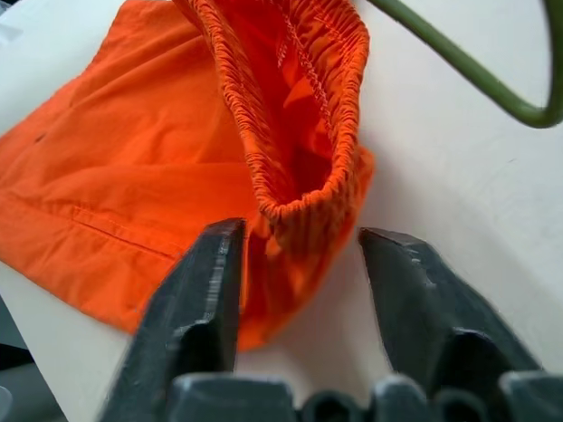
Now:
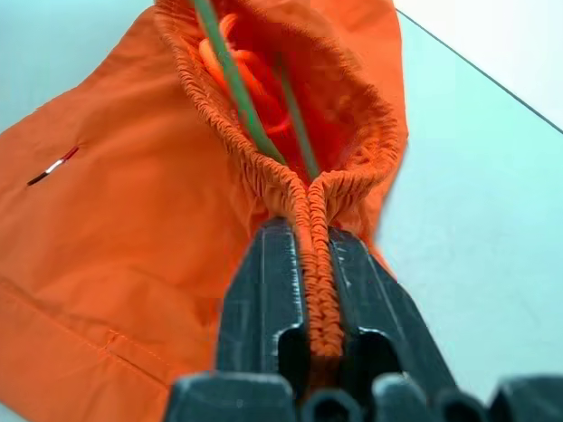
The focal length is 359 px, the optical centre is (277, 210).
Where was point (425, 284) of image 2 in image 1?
[514, 155]
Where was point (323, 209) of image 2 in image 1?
moved
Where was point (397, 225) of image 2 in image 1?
[448, 111]
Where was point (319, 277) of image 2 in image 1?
moved
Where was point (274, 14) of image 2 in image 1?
out of view
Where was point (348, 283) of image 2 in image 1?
on the gripper
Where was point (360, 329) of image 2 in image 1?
on the gripper
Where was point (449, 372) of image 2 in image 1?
on the gripper
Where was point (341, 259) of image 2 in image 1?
on the gripper
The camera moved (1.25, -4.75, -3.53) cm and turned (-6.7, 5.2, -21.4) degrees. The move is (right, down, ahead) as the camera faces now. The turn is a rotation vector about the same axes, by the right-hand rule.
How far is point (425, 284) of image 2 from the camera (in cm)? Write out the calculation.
In image 1: (514, 155)
Lens distortion: small
Corrected for the turn = (514, 155) rotated by (6.7, -5.2, 21.4) degrees = (483, 198)
Parallax in y = 198 - 284 = -86 px
Pixels from centre = 198 - 210 = -12 px
Depth = (focal length * move down - pixels from centre * move ahead) / parallax = (359 * (-4.75) - (-12) * (-3.53)) / (-86) = (-1705.25 - 42.36) / (-86) = -1747.61 / (-86) = 20.3 cm
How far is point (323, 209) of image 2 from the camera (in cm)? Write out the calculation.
In image 1: it moved, so can't triangulate
Depth ~ 7.9 cm
